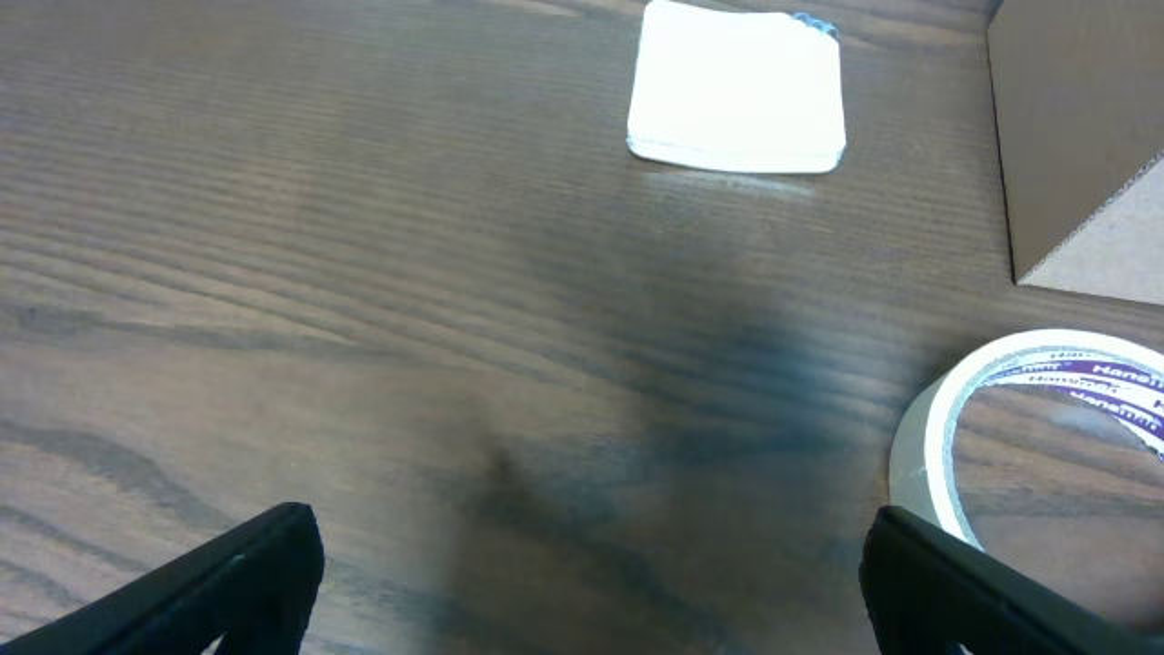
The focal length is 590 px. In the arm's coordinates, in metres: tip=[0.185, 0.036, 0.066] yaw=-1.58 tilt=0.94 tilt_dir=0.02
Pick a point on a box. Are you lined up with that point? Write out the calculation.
Box: at (1077, 48)
Where the gripper would land if it went straight down: (596, 580)
Gap right in the image ≈ 0.159 m
Gap up in the image ≈ 0.155 m
Image right, in the arm's axes = (cos(yaw), sin(yaw)) = (cos(-1.58), sin(-1.58)) = (-0.009, -1.000)
Image up, in the arm's axes = (-sin(yaw), cos(yaw)) = (1.000, -0.009)
Move = gap right × image right + gap up × image up = 0.159 × (-0.009, -1.000) + 0.155 × (1.000, -0.009) = (0.154, -0.160) m
Target = tip + move = (0.185, 0.036) + (0.154, -0.160) = (0.339, -0.124) m
Distance to move = √(0.154² + (-0.160)²) = 0.222 m
Lined up (within 0.02 m)? 0.222 ≥ 0.02, so no
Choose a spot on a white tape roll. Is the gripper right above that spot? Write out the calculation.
White tape roll: at (1088, 364)
Where the gripper would land if it went straight down: (596, 580)
Gap right in the image ≈ 0.140 m
Gap up in the image ≈ 0.053 m
Image right, in the arm's axes = (cos(yaw), sin(yaw)) = (cos(-1.58), sin(-1.58)) = (-0.009, -1.000)
Image up, in the arm's axes = (-sin(yaw), cos(yaw)) = (1.000, -0.009)
Move = gap right × image right + gap up × image up = 0.140 × (-0.009, -1.000) + 0.053 × (1.000, -0.009) = (0.052, -0.140) m
Target = tip + move = (0.185, 0.036) + (0.052, -0.140) = (0.237, -0.104) m
Distance to move = √(0.052² + (-0.140)²) = 0.149 m
Lined up (within 0.02 m)? 0.149 ≥ 0.02, so no
